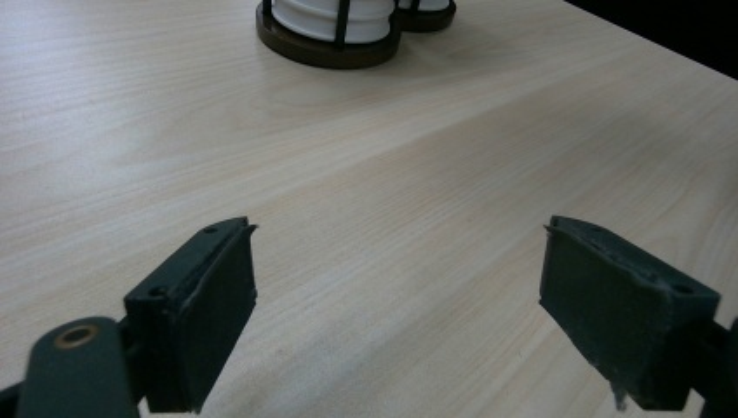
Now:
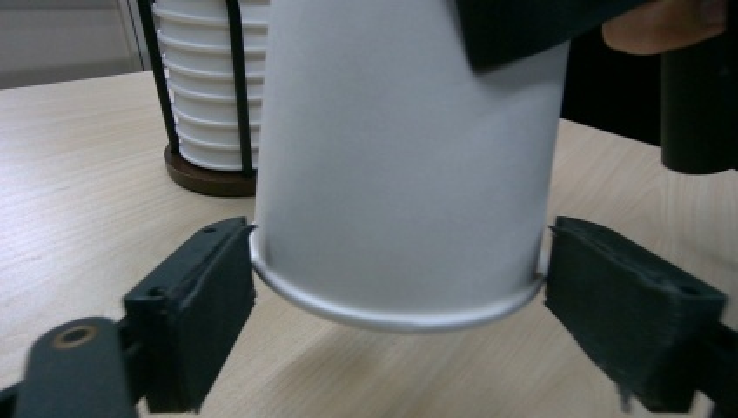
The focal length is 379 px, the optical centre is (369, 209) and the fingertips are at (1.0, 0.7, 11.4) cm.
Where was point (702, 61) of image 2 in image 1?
out of view
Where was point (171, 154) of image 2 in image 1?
[262, 14]
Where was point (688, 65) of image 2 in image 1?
out of view
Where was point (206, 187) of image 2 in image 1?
[296, 52]
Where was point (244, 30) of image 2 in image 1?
out of view
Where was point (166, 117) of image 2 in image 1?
out of view
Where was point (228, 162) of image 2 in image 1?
[322, 30]
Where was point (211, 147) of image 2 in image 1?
[307, 10]
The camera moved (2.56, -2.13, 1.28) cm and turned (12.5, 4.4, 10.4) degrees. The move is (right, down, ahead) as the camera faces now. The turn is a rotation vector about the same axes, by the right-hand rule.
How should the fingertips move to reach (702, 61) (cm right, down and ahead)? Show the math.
Same point in image 1: out of view, so can't triangulate
Depth by eye ≈ 12.9 cm
Right of the camera = (x - centre x) · depth / focal length = (702 - 369) · 12.9 / 379 = 11.3 cm
Down from the camera = (y - centre y) · depth / focal length = (61 - 209) · 12.9 / 379 = -5.0 cm
Offset = (right, down, depth) - fingertips = (11.3, -5.0, 12.9) - (1.0, 0.7, 11.4) = (10.3, -5.7, 1.5) cm
Would closing now pinch that exact spot? no
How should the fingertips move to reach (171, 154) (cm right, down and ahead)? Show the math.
Same point in image 1: (262, 14)
Lens distortion: small
With the camera's turn undone = (262, 14) rotated by (-12.5, -4.4, -10.4) degrees = (215, 128)
Shift in x = 215 - 171 = 44 px
Pixels from centre = 215 - 369 = -154 px
Depth = (focal length · move right - pixels from centre · move ahead) / shift = (379 · 2.56 - (-154) · 1.28) / 44 = (970.24 - (-197.12)) / 44 = 1167.36 / 44 = 26.5 cm
Right of the camera = (x - centre x) · depth / focal length = (171 - 369) · 26.5 / 379 = -13.8 cm
Down from the camera = (y - centre y) · depth / focal length = (154 - 209) · 26.5 / 379 = -3.8 cm
Offset = (right, down, depth) - fingertips = (-13.8, -3.8, 26.5) - (1.0, 0.7, 11.4) = (-14.8, -4.5, 15.1) cm
Would closing now pinch that exact spot? no
